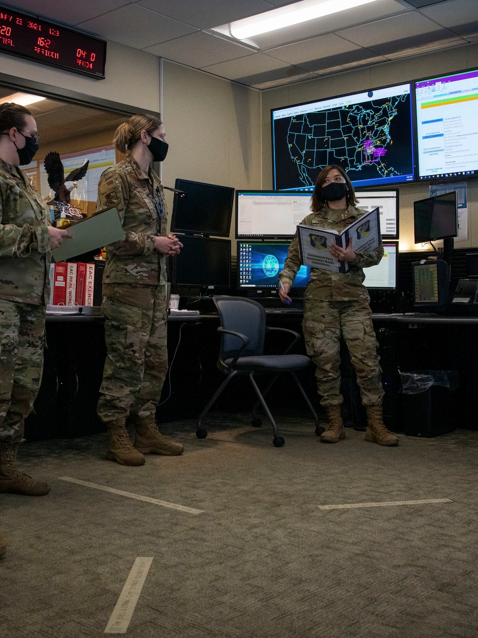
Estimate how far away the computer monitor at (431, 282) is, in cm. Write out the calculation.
Endpoints: (430, 259), (430, 305)
Physical size ~ 29.2 cm
Size in the image = 305 - 259 = 46 px
Focal length ~ 690 px
Depth = focal length * physical size / size in the image = 690 * 29.2 / 46 = 438.0 cm
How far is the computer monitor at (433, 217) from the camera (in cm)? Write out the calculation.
Endpoints: (435, 195), (435, 239)
Physical size ~ 28.4 cm
Size in the image = 239 - 195 = 44 px
Depth = focal length * physical size / size in the image = 690 * 28.4 / 44 = 445.4 cm
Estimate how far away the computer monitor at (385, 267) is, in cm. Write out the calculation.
Endpoints: (384, 242), (384, 289)
Physical size ~ 31.5 cm
Size in the image = 289 - 242 = 47 px
Depth = focal length * physical size / size in the image = 690 * 31.5 / 47 = 462.4 cm
